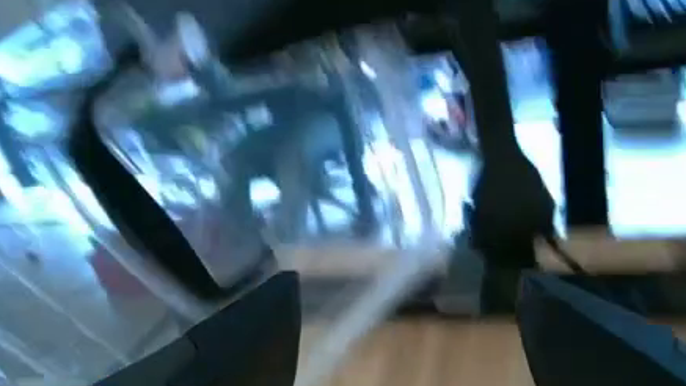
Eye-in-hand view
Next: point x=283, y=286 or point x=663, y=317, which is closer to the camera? Point x=283, y=286.
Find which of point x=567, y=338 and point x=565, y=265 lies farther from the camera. Point x=565, y=265.
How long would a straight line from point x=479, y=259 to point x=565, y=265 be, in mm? 97 mm.
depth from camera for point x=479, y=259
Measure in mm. 609 mm.
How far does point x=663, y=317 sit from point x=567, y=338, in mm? 496 mm.
